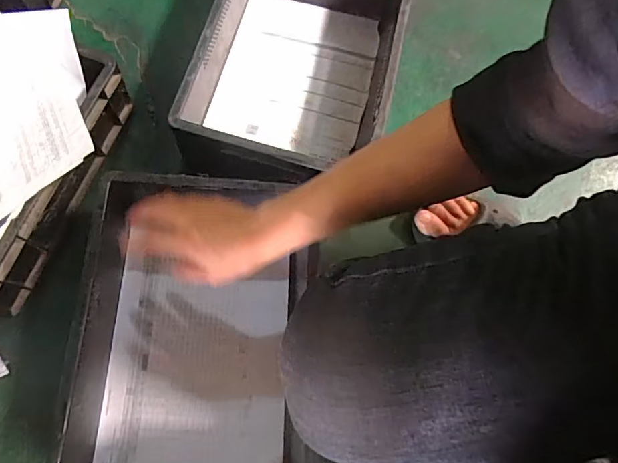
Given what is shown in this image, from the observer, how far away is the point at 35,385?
53.0 centimetres

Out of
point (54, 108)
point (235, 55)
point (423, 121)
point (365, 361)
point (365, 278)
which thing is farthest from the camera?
point (235, 55)

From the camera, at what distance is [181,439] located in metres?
0.53

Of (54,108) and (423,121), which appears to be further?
(54,108)

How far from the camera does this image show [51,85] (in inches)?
20.09

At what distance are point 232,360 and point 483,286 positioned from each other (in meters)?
0.35

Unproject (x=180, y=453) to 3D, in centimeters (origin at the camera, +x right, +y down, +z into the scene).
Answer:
(-14.8, 24.7, 52.7)

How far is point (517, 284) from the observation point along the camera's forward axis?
30.6 cm

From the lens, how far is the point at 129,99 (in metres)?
0.60

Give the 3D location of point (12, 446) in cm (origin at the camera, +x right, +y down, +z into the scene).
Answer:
(-34.6, 25.0, 51.5)

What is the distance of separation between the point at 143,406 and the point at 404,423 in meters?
0.36

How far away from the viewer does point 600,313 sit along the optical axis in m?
0.29

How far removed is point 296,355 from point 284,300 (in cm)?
27.3

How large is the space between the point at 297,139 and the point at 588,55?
423 mm

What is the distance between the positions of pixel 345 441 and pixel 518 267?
0.494ft

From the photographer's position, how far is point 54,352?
1.777ft

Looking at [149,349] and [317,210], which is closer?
[317,210]

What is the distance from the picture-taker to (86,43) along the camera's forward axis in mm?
644

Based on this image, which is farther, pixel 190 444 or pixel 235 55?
pixel 235 55

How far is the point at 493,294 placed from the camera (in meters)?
0.30

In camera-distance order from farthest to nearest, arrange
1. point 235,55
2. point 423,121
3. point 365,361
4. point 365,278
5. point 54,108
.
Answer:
point 235,55 > point 54,108 > point 423,121 > point 365,278 > point 365,361

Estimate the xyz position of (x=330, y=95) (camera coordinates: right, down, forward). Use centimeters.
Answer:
(2.9, -20.2, 66.4)

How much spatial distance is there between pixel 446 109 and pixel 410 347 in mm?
184
